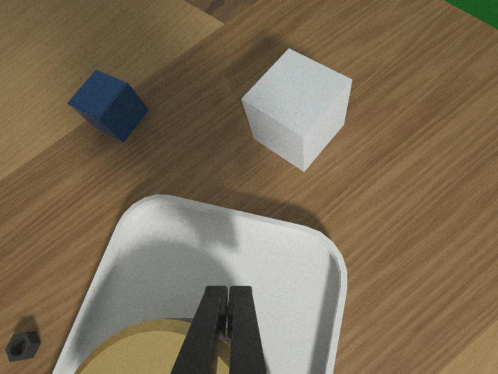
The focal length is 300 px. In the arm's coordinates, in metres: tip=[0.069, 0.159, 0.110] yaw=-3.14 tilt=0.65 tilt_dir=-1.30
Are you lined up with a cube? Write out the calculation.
Cube: at (109, 105)
Spot straight below the gripper: (241, 299)
Offset right in the picture ≈ -0.075 m
Offset up in the picture ≈ 0.105 m
Picture right, in the arm's axes = (cos(yaw), sin(yaw)) = (cos(-3.14), sin(-3.14)) = (-1.000, -0.002)
Picture up, in the arm's axes = (-sin(yaw), cos(yaw)) = (0.002, -1.000)
Move = offset right × picture right + offset up × picture up = -0.075 × (-1.000, -0.002) + 0.105 × (0.002, -1.000) = (0.075, -0.105) m
Target = tip + move = (0.069, 0.159) + (0.075, -0.105) = (0.144, 0.054) m
Distance to move = √(0.075² + (-0.105)²) = 0.129 m
Lined up (within 0.02 m)? 0.129 ≥ 0.02, so no
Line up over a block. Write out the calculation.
Block: at (297, 107)
Spot straight below the gripper: (241, 299)
Offset right in the picture ≈ 0.033 m
Offset up in the picture ≈ 0.082 m
Picture right, in the arm's axes = (cos(yaw), sin(yaw)) = (cos(-3.14), sin(-3.14)) = (-1.000, -0.002)
Picture up, in the arm's axes = (-sin(yaw), cos(yaw)) = (0.002, -1.000)
Move = offset right × picture right + offset up × picture up = 0.033 × (-1.000, -0.002) + 0.082 × (0.002, -1.000) = (-0.033, -0.082) m
Target = tip + move = (0.069, 0.159) + (-0.033, -0.082) = (0.036, 0.077) m
Distance to move = √((-0.033)² + (-0.082)²) = 0.088 m
Lined up already (within 0.02 m)? 0.088 ≥ 0.02, so no
